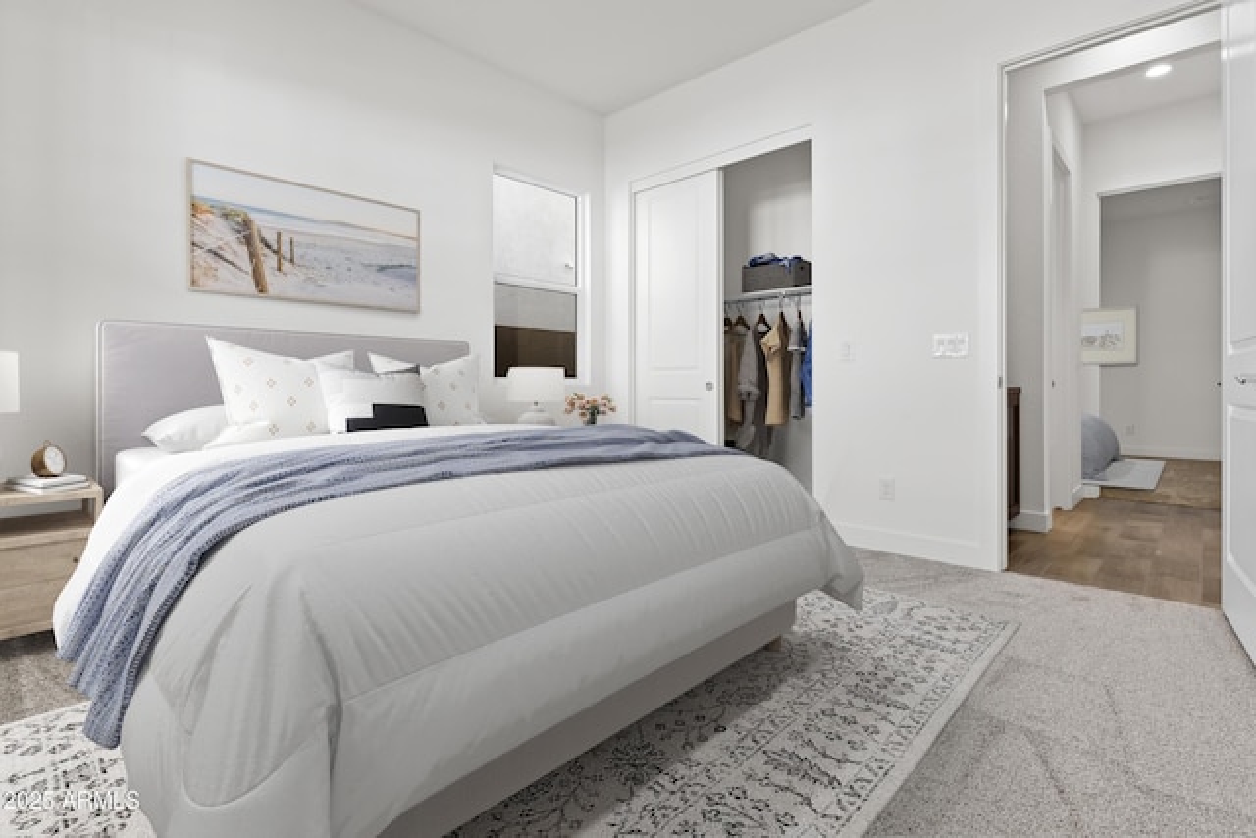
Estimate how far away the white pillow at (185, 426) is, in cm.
255.9
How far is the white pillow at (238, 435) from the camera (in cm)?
247.1
